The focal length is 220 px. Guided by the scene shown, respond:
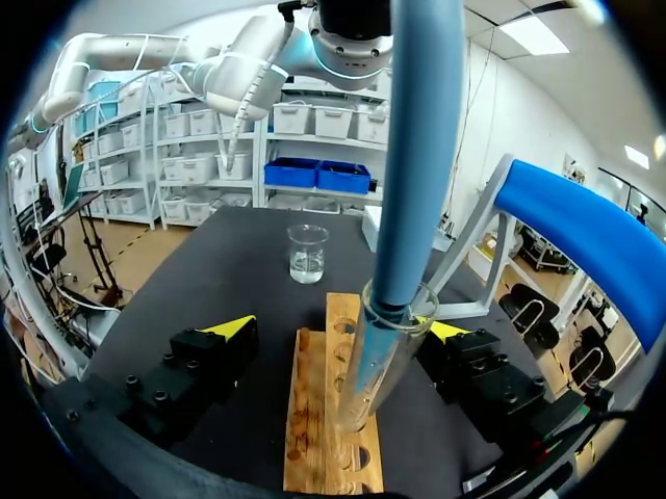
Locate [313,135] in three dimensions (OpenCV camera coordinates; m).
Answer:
(-0.179, -0.814, 1.518)

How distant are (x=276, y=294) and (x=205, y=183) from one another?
1778 millimetres

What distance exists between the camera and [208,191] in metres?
1.955

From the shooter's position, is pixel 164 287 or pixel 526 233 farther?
pixel 526 233

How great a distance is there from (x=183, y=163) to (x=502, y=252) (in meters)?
2.080

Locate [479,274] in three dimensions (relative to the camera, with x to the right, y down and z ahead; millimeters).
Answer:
(1411, 317, 1843)

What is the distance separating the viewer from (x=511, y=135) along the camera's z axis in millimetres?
1918

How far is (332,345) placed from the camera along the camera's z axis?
0.170 metres

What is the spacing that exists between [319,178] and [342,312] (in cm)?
155.0

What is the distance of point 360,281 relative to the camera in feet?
1.280

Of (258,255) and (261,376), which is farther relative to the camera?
(258,255)

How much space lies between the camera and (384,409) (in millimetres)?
186

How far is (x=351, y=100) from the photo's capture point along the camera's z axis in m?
1.723

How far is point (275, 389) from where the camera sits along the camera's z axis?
0.645ft

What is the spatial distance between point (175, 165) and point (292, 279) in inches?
79.49

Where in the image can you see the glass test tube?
(375, 364)

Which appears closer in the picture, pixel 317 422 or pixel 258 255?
pixel 317 422

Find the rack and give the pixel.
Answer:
(324, 438)

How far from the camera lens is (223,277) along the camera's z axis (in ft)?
1.140
